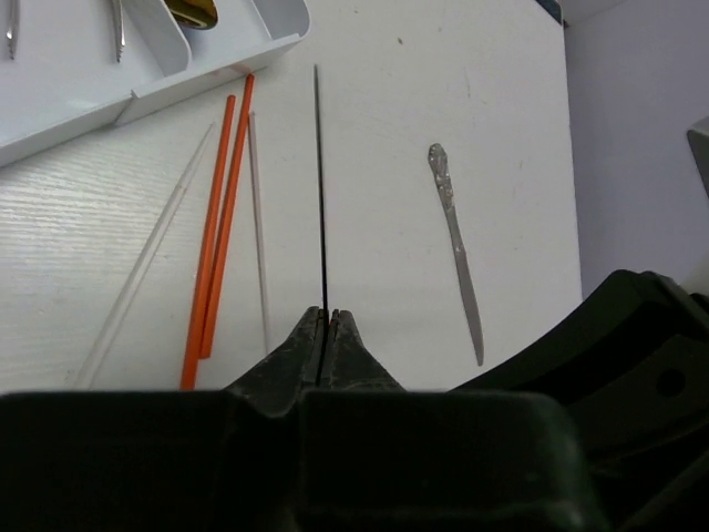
Find the distance between pixel (45, 132) and the camera. A rough figure will do. approximately 0.19 m
Tell me how far it is between pixel (563, 99) and pixel (701, 339). A rough figure will do. approximately 0.65 m
Which one's further back, pixel (563, 99) or pixel (701, 339)? pixel (563, 99)
Tell me the distance between the camera and pixel (31, 211). A rough figure will do. approximately 0.21 m
Straight-line distance, pixel (52, 501) to pixel (31, 211)? A rough figure will do. approximately 0.23 m
